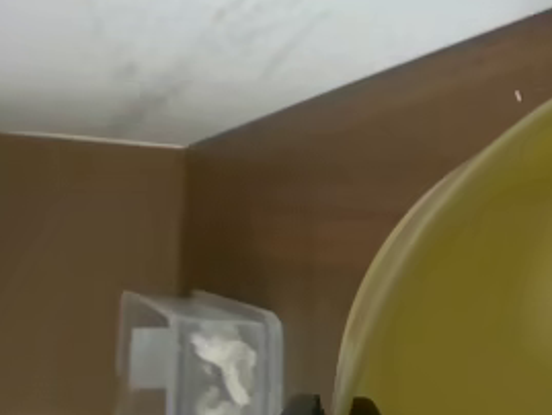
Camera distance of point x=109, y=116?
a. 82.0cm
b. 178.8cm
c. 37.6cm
a
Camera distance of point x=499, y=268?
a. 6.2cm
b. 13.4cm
b
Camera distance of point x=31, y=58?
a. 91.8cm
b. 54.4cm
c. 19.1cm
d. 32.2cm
b
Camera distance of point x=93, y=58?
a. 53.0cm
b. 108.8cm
a
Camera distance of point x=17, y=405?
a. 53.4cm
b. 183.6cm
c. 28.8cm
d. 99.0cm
d
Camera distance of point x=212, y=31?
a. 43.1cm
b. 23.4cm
a
